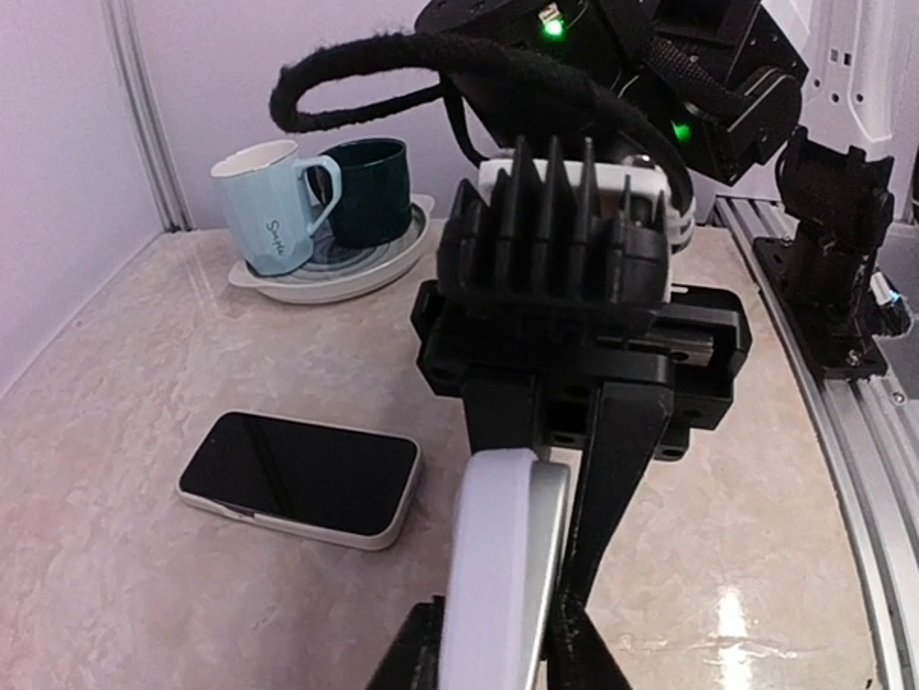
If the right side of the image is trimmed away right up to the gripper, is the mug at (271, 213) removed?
No.
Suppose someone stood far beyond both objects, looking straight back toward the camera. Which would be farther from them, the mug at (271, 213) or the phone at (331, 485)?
The phone.
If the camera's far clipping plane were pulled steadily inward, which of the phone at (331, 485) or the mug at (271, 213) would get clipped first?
The mug.
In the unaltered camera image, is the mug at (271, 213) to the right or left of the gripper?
Left.
